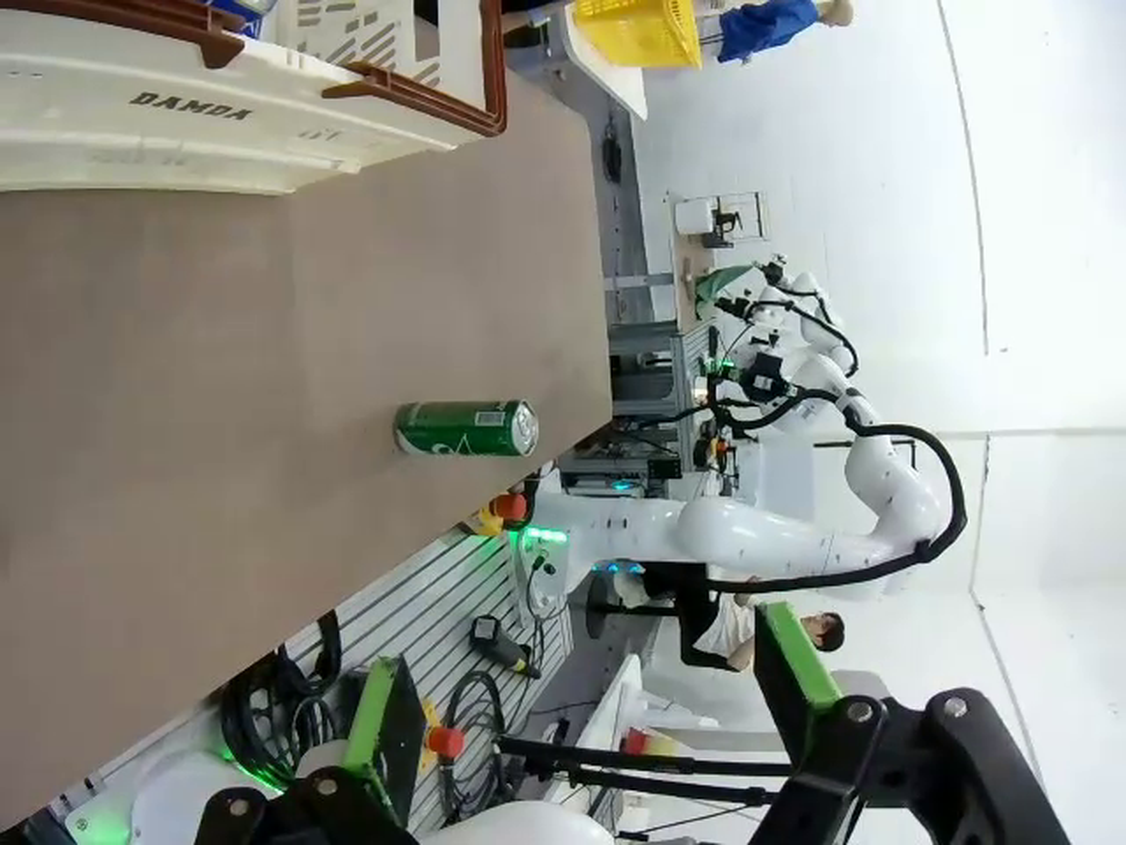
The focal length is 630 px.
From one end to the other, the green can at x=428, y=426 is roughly 14.3 centimetres.
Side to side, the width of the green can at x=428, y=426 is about 4.8 centimetres.
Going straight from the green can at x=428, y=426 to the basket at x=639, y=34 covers 102.1 centimetres.
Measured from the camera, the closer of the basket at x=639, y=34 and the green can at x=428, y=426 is the green can.
